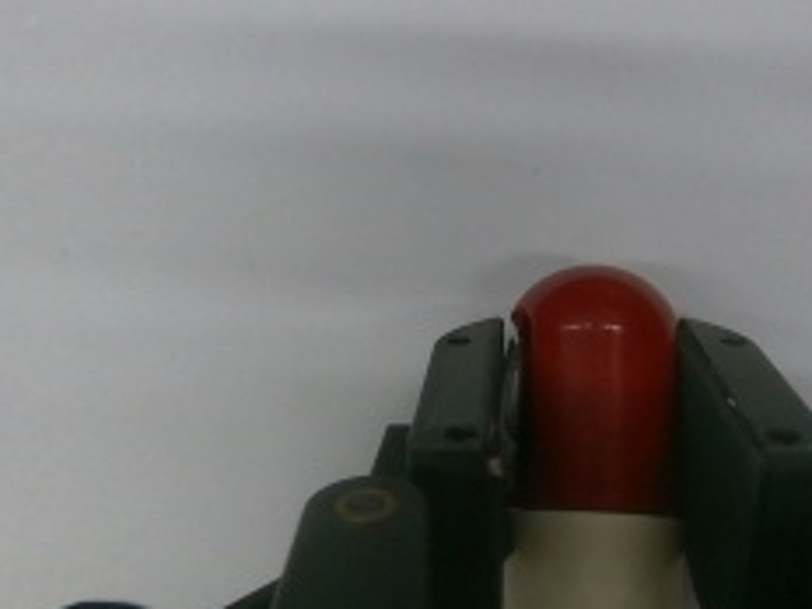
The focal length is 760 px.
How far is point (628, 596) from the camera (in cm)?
8.1
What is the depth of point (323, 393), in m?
0.111
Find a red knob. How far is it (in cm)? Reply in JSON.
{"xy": [593, 320], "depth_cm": 8.9}
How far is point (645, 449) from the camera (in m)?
0.087
